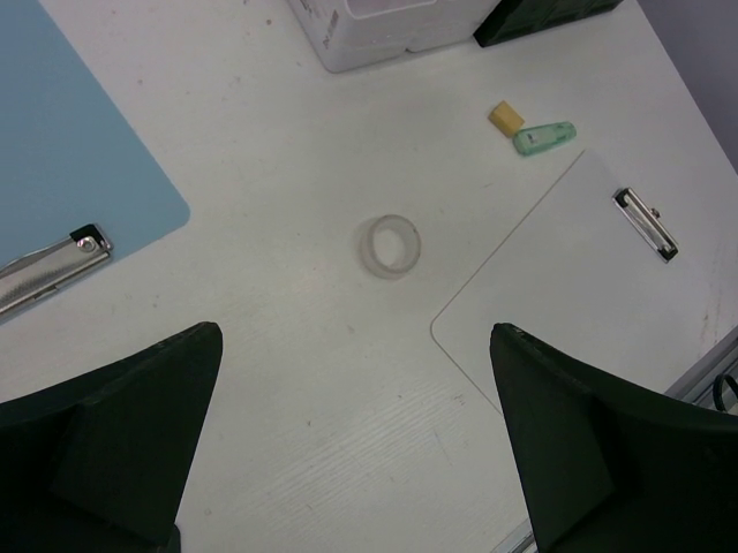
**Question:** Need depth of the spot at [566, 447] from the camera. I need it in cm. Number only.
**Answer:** 9.3

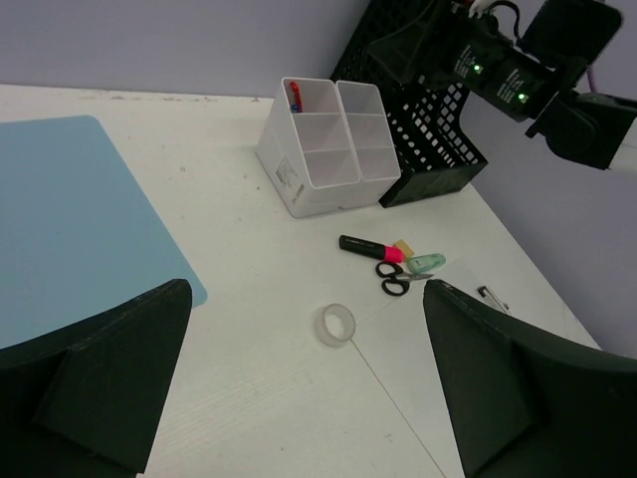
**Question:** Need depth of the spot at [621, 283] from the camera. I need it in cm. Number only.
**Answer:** 72.6

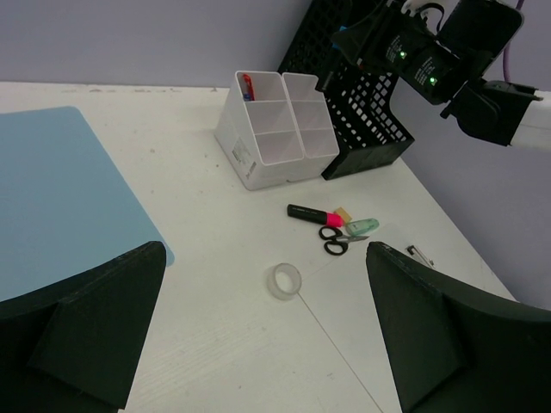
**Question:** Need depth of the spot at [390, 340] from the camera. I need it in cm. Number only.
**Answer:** 12.0

